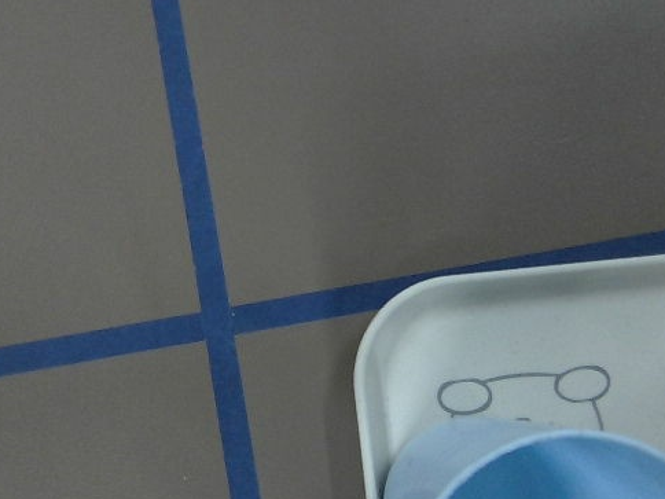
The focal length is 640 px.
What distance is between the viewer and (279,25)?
0.754 feet

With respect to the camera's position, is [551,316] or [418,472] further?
[551,316]

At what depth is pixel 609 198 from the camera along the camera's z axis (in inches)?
9.20

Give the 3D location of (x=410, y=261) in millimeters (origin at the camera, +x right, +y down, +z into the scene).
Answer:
(27, 4, 225)

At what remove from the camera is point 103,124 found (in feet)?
0.72

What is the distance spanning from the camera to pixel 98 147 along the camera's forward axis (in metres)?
0.22

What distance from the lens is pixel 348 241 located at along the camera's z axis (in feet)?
0.73

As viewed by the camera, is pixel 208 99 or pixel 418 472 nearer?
pixel 418 472

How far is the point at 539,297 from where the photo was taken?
0.734ft

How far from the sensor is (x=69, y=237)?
0.707 ft

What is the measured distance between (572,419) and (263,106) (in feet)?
0.50

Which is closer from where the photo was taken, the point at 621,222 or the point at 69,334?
the point at 69,334

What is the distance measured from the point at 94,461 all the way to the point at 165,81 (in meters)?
0.13

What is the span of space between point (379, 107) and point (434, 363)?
0.09 metres

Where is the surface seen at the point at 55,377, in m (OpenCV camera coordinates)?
(-0.093, 0.043, 0.210)

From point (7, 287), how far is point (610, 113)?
222mm

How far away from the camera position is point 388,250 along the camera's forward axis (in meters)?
0.23

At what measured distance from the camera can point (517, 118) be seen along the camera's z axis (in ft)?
0.77

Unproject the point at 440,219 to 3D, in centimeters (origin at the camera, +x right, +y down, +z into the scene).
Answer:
(3.8, -1.1, 22.8)

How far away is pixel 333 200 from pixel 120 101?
83 mm

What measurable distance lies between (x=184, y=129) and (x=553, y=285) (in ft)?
0.45
